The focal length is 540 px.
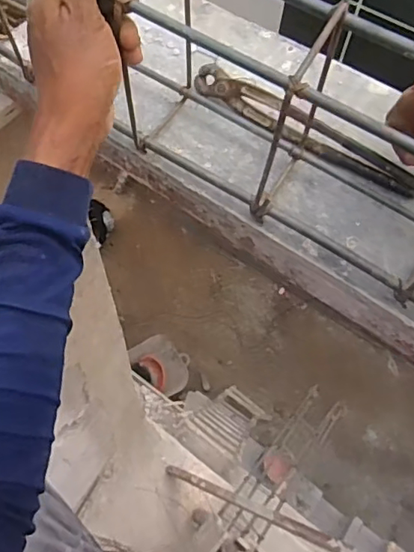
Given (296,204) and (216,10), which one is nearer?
(296,204)

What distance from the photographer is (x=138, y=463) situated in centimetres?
260.1

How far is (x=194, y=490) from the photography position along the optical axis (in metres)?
2.467

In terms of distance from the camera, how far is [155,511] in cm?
255.2

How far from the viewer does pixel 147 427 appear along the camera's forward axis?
2608 mm

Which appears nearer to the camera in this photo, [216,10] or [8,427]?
[8,427]

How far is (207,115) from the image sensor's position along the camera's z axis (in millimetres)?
546

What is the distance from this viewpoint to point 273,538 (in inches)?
99.36

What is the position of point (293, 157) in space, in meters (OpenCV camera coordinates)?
(0.084, -0.115, 0.518)

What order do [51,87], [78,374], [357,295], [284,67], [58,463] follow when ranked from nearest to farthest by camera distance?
[51,87]
[357,295]
[284,67]
[78,374]
[58,463]

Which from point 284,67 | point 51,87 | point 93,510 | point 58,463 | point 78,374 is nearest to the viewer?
point 51,87

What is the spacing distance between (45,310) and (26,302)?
16mm

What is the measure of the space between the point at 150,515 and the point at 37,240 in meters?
2.447

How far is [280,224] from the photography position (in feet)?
1.628

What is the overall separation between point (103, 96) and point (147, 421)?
241.3cm

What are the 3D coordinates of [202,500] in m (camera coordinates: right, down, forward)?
(-0.024, 0.916, 2.430)

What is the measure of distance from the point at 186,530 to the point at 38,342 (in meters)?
2.403

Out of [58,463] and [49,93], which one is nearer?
[49,93]

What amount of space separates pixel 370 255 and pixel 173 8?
1.221 feet

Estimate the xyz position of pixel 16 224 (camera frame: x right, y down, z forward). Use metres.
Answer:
(-0.117, -0.032, 0.330)

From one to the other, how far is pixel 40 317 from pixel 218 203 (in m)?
0.214

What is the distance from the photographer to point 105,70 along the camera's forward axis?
13.35 inches

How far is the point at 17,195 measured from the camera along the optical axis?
341 mm
